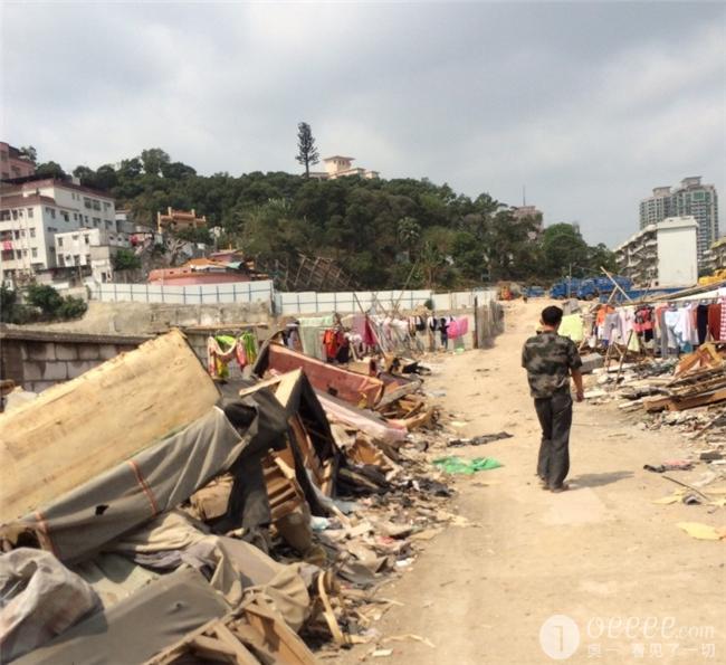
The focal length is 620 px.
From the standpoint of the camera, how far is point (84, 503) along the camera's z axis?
11.6 ft

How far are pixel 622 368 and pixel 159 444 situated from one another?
46.6 ft

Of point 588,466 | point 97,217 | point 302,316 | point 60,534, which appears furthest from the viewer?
point 97,217

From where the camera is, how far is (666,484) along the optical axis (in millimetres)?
6352

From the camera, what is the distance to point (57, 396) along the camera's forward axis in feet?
12.7

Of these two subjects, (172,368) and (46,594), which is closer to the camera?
(46,594)

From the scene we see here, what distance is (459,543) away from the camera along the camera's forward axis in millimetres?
5367

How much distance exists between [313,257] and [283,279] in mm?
3983

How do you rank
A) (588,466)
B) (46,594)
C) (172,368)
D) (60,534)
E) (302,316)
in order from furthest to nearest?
(302,316) → (588,466) → (172,368) → (60,534) → (46,594)

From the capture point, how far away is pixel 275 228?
60094 mm

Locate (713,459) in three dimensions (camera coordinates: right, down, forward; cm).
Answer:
(410, 149, 727)

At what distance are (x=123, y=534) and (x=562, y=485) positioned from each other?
4.43 m

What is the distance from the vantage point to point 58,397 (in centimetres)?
388

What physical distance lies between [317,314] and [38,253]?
43.0 m

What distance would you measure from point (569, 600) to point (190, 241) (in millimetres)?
73781

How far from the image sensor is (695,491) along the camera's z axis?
588 centimetres

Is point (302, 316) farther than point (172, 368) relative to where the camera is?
Yes

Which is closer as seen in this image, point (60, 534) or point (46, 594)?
point (46, 594)

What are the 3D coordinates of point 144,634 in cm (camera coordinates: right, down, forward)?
(-104, 144, 296)

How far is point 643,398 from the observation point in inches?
455

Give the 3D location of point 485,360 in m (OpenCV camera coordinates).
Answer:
(4.79, 1.09, 24.30)

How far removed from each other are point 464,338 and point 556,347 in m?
22.3

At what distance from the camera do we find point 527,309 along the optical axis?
4309cm
